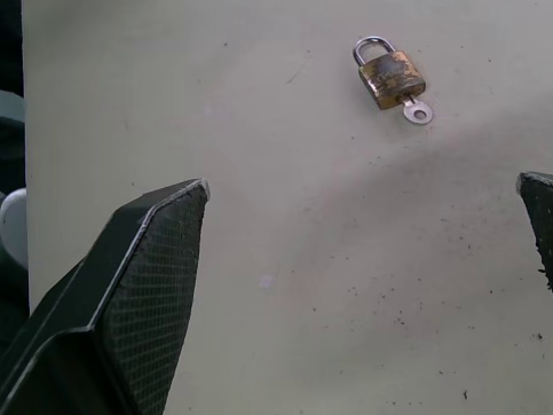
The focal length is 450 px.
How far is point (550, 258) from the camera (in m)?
0.091
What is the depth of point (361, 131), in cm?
20.3
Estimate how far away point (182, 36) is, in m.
0.261
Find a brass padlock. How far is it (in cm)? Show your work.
Position in the image: (393, 81)
Edges: (372, 94), (415, 68)
Span in pixels = √((415 − 372)² + (94 − 68)²) = 50 px
True span ≈ 2.4 cm
Distance = focal length × true span ÷ span in pixels = 450 × 2.4 ÷ 50 = 21.6 cm
